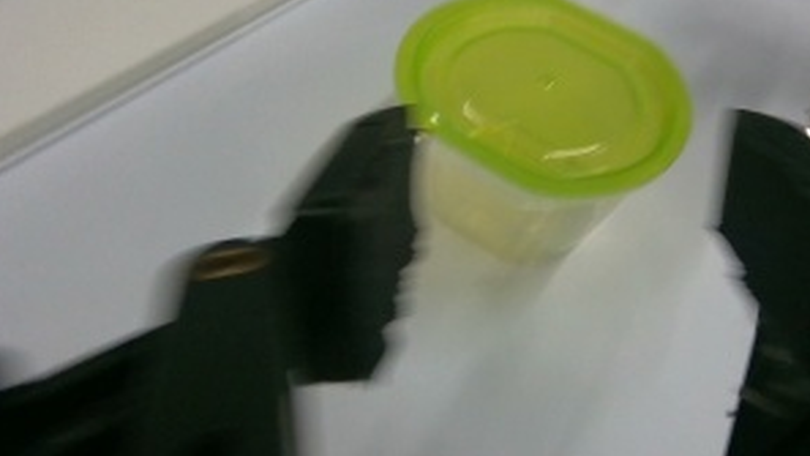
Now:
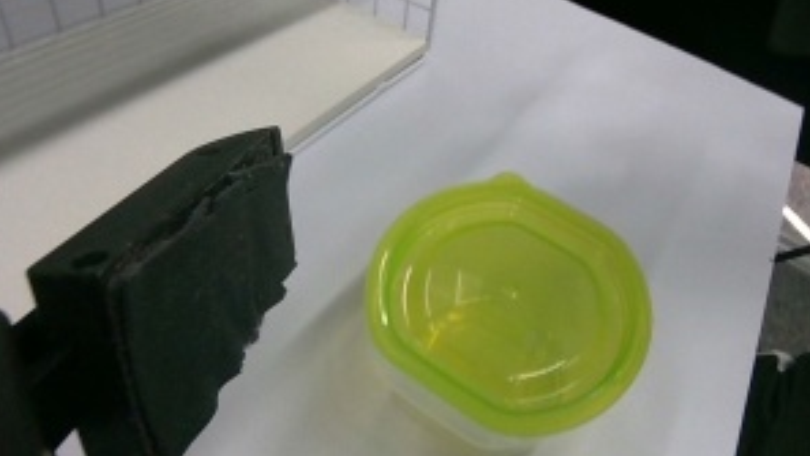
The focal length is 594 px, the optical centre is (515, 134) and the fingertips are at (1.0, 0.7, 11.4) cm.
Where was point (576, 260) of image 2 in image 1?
[610, 65]
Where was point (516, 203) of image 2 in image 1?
[547, 12]
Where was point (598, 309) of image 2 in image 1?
[635, 106]
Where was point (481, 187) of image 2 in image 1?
out of view
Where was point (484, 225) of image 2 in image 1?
[514, 30]
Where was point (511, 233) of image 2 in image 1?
[543, 39]
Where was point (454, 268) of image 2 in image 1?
[484, 64]
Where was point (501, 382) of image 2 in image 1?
[540, 159]
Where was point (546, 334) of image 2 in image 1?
[583, 121]
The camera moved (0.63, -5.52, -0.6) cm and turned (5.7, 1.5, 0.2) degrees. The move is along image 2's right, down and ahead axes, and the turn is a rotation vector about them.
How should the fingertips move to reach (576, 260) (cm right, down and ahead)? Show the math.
Match in image 1: (610, 65)
Lens distortion: small
With the camera's turn undone = (610, 65) rotated by (-5.7, -1.5, -0.2) degrees = (593, 124)
Disparity in y = 124 − 260 = -136 px
Pixels from centre = 124 − 134 = -10 px
Depth = (focal length × move down − pixels from centre × move ahead) / disparity = (594 × (-5.52) − (-10) × (-0.6)) / (-136) = (-3278.88 − 6) / (-136) = -3284.88 / (-136) = 24.2 cm
Right of the camera = (x − centre x) × depth / focal length = (576 − 515) × 24.2 / 594 = 2.5 cm
Down from the camera = (y − centre y) × depth / focal length = (260 − 134) × 24.2 / 594 = 5.1 cm
From the fingertips = (right, down, depth) − fingertips = (2.5, 5.1, 24.2) − (1.0, 0.7, 11.4) = (1.5, 4.4, 12.8) cm
Is that point where the fingertips would close? no
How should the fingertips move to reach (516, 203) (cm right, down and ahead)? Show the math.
Match in image 1: (547, 12)
Lens distortion: small
With the camera's turn undone = (547, 12) rotated by (-5.7, -1.5, -0.2) degrees = (531, 73)
Disparity in y = 73 − 203 = -130 px
Pixels from centre = 73 − 134 = -61 px
Depth = (focal length × move down − pixels from centre × move ahead) / disparity = (594 × (-5.52) − (-61) × (-0.6)) / (-130) = (-3278.88 − 36.6) / (-130) = -3315.48 / (-130) = 25.5 cm
Right of the camera = (x − centre x) × depth / focal length = (516 − 515) × 25.5 / 594 = 0.0 cm
Down from the camera = (y − centre y) × depth / focal length = (203 − 134) × 25.5 / 594 = 3.0 cm
From the fingertips = (right, down, depth) − fingertips = (0.0, 3.0, 25.5) − (1.0, 0.7, 11.4) = (-1.0, 2.3, 14.1) cm
Is that point where the fingertips would close? no
